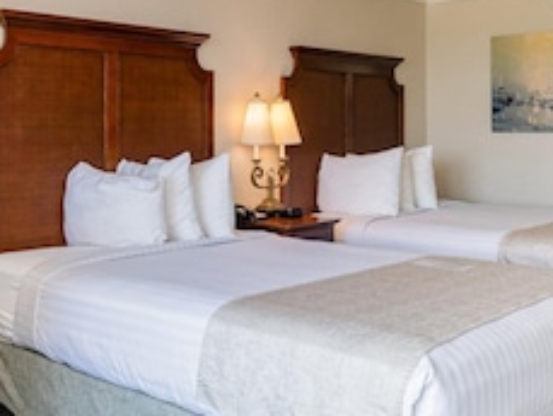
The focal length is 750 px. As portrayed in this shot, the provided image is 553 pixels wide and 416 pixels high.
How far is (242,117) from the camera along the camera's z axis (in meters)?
4.55

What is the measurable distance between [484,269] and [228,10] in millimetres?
2199

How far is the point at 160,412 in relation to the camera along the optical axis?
95.8 inches

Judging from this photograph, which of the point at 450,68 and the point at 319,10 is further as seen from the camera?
the point at 450,68

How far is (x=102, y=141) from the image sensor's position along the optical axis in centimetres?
366

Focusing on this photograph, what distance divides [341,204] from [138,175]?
1.71 m

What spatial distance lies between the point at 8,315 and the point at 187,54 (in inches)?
71.7

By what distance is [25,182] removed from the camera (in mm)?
3322

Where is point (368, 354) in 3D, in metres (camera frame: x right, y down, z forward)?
(0.21, 0.36, 2.03)

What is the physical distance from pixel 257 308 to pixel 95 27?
74.1 inches

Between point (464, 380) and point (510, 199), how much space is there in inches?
166

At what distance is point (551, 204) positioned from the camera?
19.2ft

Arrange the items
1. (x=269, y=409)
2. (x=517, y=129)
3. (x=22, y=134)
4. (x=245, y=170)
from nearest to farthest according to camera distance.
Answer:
1. (x=269, y=409)
2. (x=22, y=134)
3. (x=245, y=170)
4. (x=517, y=129)

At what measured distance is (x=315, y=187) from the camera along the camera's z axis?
5.17 meters

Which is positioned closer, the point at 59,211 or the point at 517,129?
the point at 59,211

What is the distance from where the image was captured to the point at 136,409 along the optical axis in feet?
8.22

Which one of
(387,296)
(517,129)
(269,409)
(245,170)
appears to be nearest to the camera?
(269,409)

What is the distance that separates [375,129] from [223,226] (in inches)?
89.9

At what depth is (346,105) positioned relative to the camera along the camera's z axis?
214 inches

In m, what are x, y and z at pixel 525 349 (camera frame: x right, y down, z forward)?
(0.65, 0.37, 2.29)

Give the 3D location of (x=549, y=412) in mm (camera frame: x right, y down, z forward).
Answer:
(740, 561, 2403)

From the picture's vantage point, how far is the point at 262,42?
467 cm
